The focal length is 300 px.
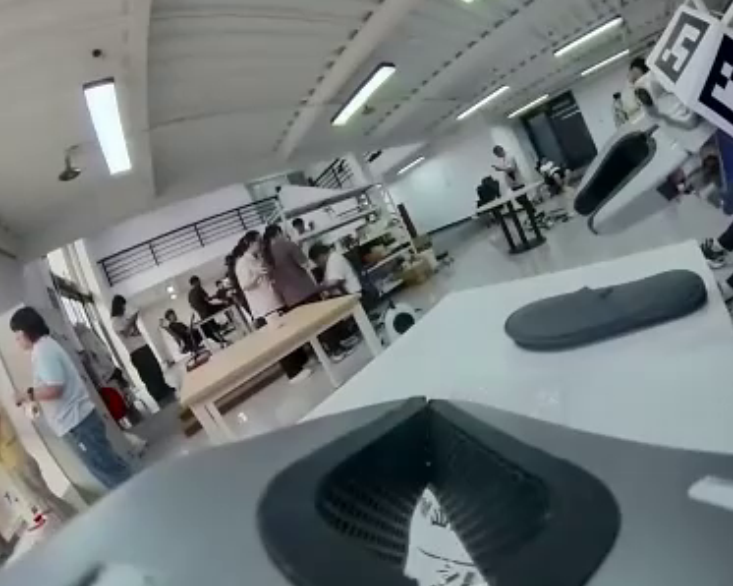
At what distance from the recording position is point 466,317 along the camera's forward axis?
623 mm

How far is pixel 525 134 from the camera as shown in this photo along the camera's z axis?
467.2 cm

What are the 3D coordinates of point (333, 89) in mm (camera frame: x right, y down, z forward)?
(-454, -2273, 2912)

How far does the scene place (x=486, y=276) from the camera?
3452mm

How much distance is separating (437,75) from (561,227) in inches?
118.26

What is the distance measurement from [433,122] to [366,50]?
2.675 m

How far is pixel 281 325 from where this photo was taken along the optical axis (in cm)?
187.2

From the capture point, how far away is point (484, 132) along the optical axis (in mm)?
4435

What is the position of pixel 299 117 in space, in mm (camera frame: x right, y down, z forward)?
(-946, -2264, 3493)

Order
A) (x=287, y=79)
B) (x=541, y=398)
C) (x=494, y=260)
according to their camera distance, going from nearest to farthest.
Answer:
(x=541, y=398) → (x=287, y=79) → (x=494, y=260)

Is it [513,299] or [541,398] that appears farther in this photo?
[513,299]

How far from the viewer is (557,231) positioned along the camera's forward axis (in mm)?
3667

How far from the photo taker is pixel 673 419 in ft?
0.541

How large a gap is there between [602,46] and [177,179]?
7.431 metres

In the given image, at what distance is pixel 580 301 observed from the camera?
0.349 metres

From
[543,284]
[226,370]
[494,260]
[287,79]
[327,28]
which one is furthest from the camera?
[494,260]

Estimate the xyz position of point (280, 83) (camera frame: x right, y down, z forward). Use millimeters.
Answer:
(-991, -2151, 2662)

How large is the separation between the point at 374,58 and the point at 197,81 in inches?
74.87

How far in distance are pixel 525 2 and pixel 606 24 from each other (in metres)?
1.571

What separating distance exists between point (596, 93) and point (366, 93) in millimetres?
4588

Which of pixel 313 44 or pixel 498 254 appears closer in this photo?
pixel 313 44

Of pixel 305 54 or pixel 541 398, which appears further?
pixel 305 54

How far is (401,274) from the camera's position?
4818 mm
